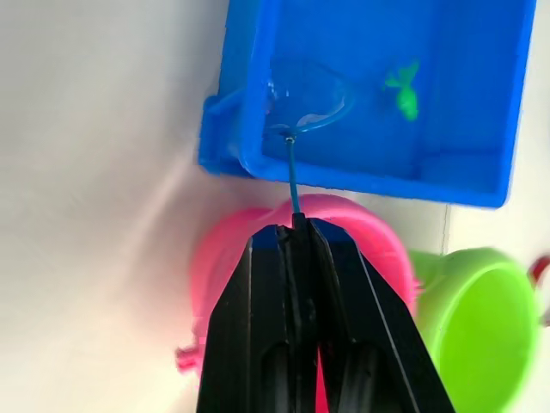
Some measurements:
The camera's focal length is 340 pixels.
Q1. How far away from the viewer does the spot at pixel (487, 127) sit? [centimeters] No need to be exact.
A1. 24 cm

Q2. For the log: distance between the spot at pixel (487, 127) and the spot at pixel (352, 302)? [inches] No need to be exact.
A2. 9 in

